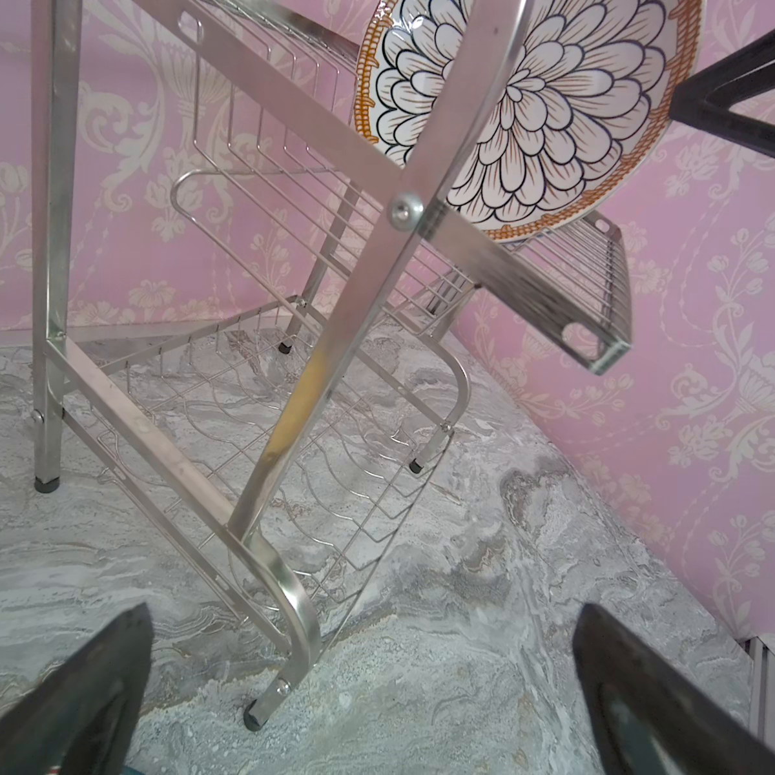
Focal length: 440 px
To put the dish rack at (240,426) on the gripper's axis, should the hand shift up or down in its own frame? Move down.
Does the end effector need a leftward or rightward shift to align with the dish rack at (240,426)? Left, as far as I can tell.
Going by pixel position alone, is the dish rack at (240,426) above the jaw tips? Yes.
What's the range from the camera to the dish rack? Approximately 47.1cm.
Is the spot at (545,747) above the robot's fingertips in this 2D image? No.
